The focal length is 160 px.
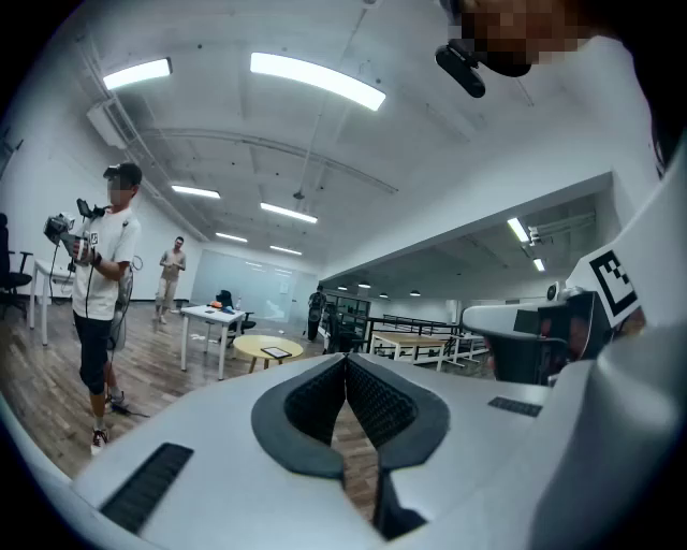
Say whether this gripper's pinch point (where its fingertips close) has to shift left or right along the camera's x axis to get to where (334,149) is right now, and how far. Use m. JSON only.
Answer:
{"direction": "left", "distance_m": 0.178}

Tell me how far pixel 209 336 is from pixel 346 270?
3.670 meters

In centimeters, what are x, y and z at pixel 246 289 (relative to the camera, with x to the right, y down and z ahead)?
(-384.5, 59.0, 575.4)

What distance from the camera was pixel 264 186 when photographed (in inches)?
141.18

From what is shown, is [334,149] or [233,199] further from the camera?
[233,199]

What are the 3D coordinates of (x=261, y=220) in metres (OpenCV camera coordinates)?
(-3.206, -2.066, 5.665)

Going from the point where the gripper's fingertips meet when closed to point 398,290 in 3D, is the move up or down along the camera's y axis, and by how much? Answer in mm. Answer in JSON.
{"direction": "down", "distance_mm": 758}

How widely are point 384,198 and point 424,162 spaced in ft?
3.743

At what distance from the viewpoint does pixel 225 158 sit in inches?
102.44

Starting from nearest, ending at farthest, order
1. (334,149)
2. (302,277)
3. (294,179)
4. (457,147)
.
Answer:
(457,147) → (334,149) → (294,179) → (302,277)

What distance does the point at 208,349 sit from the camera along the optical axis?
2126 mm

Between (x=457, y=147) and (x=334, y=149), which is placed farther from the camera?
(x=334, y=149)

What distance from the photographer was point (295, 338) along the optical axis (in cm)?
435.8

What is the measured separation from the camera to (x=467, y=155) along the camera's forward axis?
1.469 metres

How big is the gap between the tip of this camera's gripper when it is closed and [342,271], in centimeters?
461.0

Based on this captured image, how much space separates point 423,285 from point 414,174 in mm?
5974

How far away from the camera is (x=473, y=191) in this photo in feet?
4.634

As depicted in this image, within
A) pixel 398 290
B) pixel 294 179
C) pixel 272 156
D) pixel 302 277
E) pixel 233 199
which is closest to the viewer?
pixel 272 156

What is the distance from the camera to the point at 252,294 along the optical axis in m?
5.814

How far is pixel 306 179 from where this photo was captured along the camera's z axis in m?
3.275

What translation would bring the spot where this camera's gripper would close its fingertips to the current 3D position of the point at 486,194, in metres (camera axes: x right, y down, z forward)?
(1.472, -0.884, 1.160)

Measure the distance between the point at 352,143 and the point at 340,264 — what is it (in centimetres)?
336.3

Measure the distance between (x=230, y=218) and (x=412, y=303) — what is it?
9.378 metres

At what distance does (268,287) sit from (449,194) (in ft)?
20.875

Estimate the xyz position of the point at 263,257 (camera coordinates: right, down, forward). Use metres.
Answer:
(-3.307, -0.699, 6.171)

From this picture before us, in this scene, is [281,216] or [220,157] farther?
[281,216]

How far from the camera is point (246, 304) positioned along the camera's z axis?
18.592 ft
